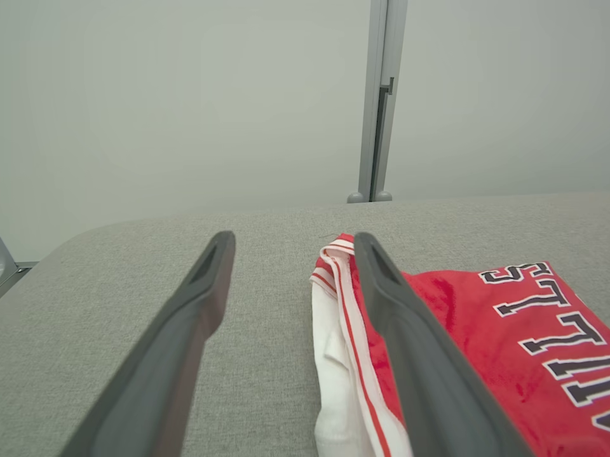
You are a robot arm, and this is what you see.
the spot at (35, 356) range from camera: 25 cm
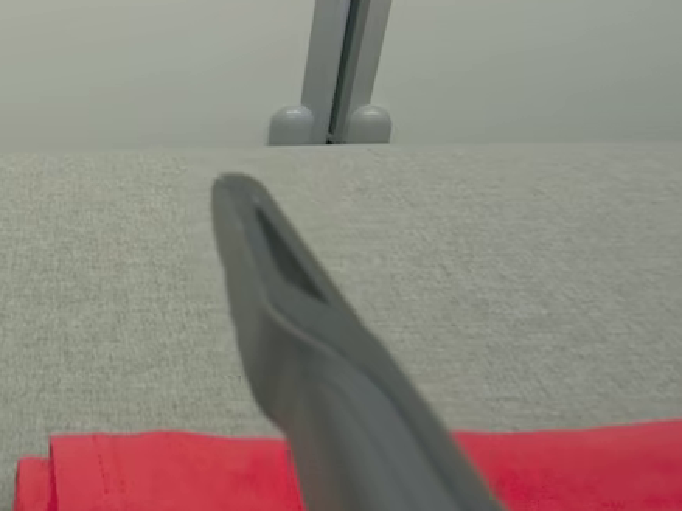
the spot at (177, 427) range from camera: 24 cm
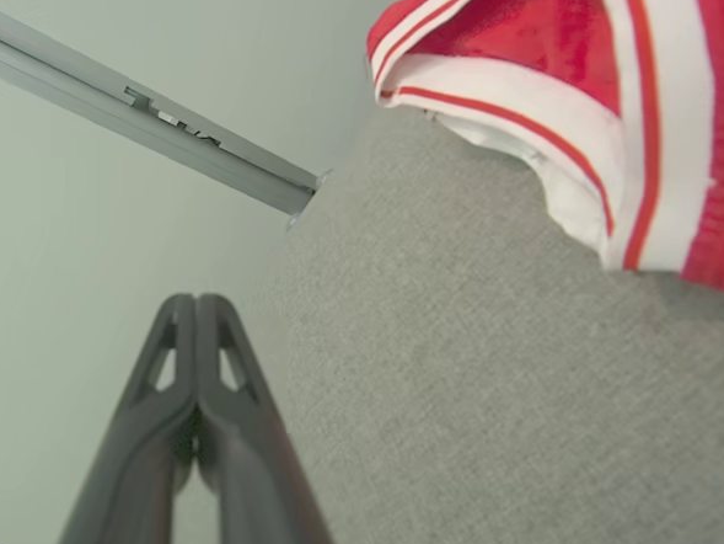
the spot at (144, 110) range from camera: 67 cm
